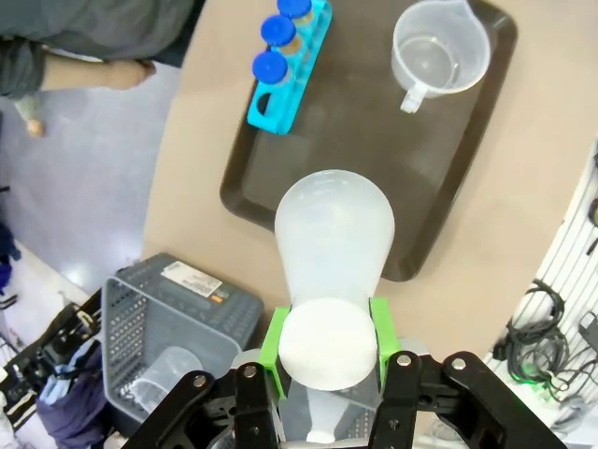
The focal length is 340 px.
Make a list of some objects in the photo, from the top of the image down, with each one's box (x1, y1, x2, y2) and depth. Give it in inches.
brown tray: [221, 0, 518, 282], 16.2 in
clear plastic measuring cup: [392, 0, 491, 113], 14.2 in
blue tube rack: [247, 0, 333, 135], 14.8 in
clear plastic measuring cup: [275, 170, 394, 391], 7.0 in
gray plastic basket: [102, 253, 263, 422], 22.5 in
black cable: [493, 280, 570, 383], 22.2 in
clear plastic measuring cup: [131, 346, 203, 413], 20.4 in

